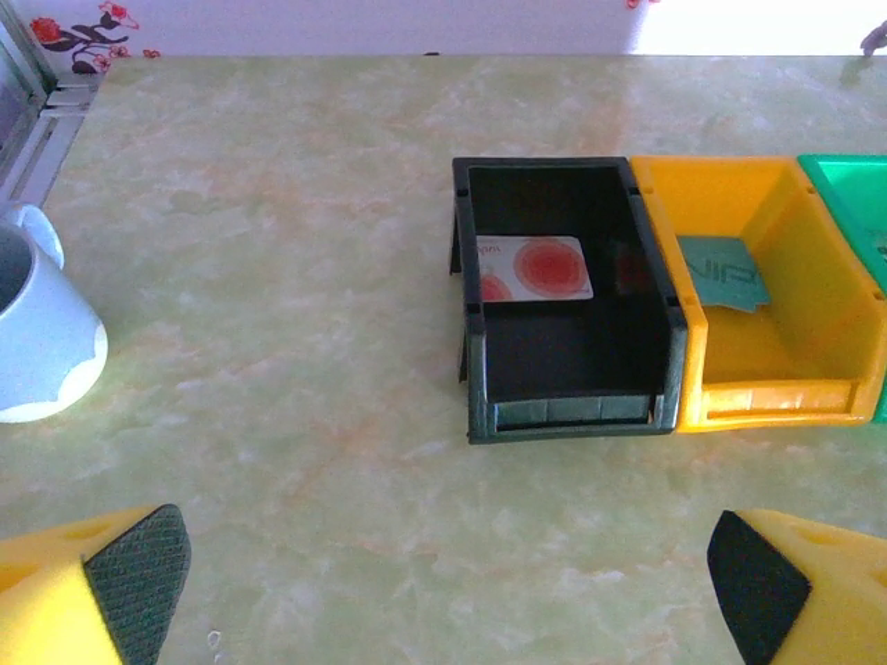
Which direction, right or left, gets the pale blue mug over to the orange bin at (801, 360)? Right
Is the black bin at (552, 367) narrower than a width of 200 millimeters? Yes
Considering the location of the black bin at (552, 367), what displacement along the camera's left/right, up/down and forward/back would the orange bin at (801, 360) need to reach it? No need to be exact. Left 168 millimeters / down 4 millimeters / back 1 millimeter
